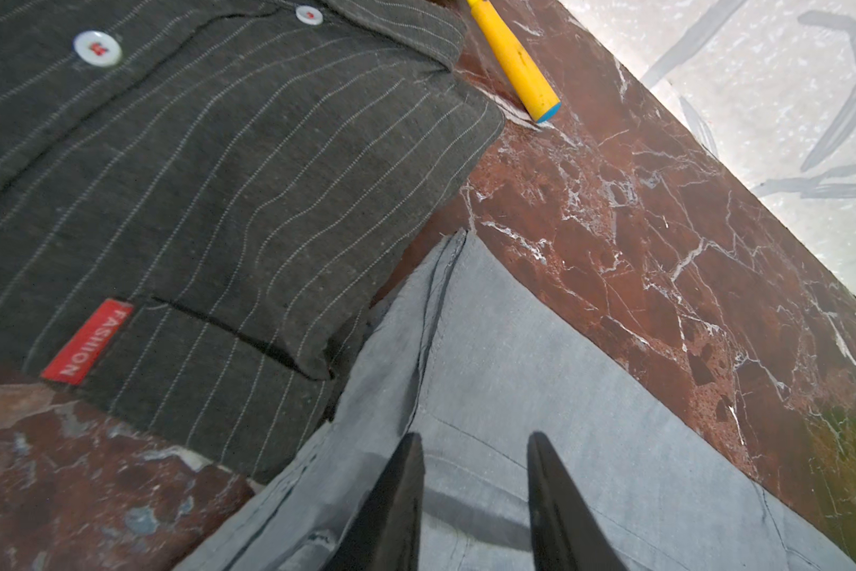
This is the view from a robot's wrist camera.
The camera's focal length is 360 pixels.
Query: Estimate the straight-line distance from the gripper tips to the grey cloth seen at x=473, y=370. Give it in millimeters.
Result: The gap from the gripper tips to the grey cloth seen at x=473, y=370 is around 105 mm.
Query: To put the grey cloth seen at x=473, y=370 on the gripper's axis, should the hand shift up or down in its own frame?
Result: To aim directly at the grey cloth seen at x=473, y=370, the end effector must shift, in its own frame, down.
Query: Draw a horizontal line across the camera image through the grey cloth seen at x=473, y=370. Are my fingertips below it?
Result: Yes.
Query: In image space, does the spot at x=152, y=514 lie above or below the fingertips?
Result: In the picture, the spot at x=152, y=514 is below the fingertips.
